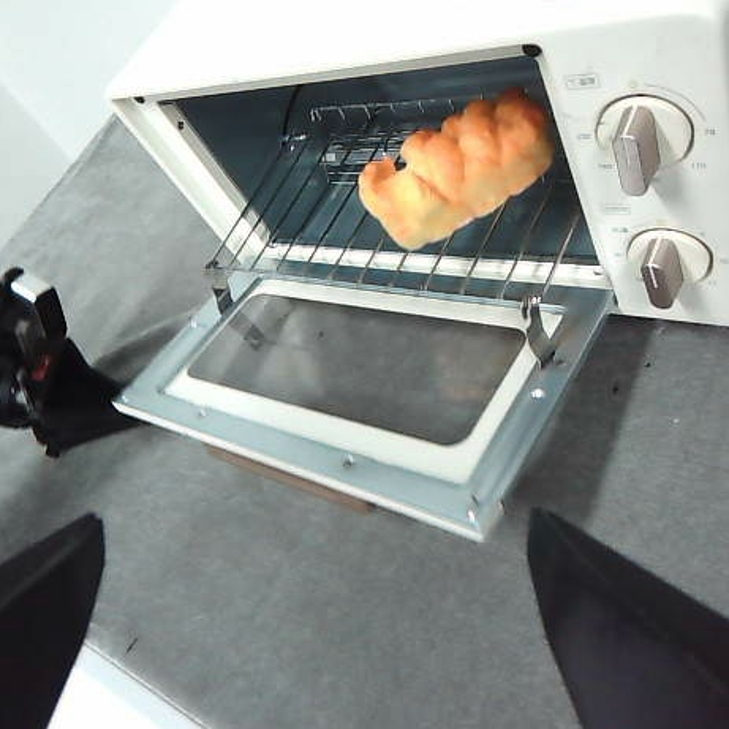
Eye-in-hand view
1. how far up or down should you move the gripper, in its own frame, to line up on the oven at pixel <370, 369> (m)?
In the gripper's own frame, the vertical correction needed to align with the oven at pixel <370, 369> is 0.11 m down.
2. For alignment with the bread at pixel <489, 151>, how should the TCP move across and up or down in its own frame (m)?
Move the gripper 0.09 m to the right and 0.04 m up.
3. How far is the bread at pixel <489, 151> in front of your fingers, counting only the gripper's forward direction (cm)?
About 27 cm along the axis.
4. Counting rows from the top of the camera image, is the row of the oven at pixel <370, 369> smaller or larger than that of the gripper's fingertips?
The row number is smaller for the oven at pixel <370, 369>.
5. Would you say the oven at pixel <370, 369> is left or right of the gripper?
Right!
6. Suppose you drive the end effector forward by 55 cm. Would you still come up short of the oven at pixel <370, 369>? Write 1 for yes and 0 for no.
0
